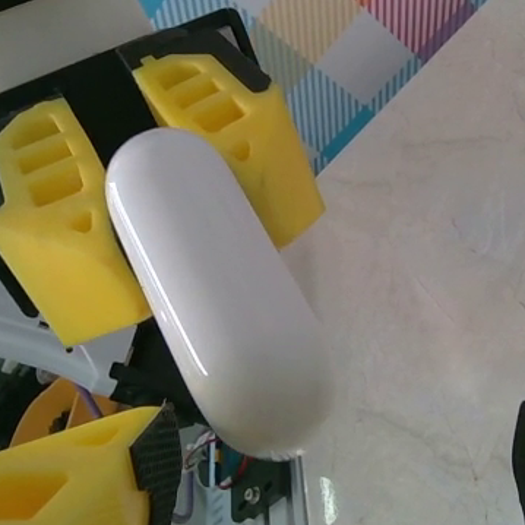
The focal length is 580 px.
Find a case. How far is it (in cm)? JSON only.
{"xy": [220, 290], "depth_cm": 9.0}
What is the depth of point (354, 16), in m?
0.656
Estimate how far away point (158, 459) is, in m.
0.085
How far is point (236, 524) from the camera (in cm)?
49.4
